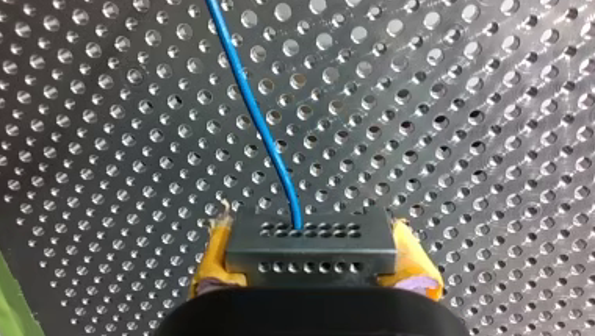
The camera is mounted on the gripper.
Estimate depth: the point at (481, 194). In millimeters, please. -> 301 mm
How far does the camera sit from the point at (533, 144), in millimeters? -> 283 mm
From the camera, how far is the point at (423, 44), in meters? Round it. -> 0.27 m
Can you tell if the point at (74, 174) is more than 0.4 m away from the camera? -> no
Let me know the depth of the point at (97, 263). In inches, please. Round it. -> 14 in
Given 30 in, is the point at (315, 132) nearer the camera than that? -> yes
